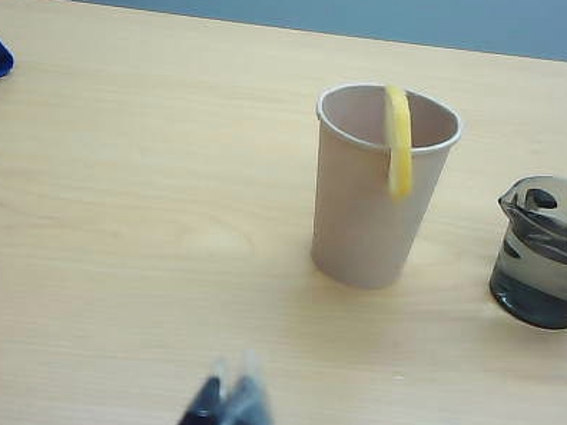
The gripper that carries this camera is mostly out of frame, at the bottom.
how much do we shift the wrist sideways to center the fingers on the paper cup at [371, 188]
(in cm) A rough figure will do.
5 centimeters right
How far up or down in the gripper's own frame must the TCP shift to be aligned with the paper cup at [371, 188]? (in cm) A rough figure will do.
9 centimeters down
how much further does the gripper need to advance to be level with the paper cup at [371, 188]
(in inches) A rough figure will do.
~8 inches
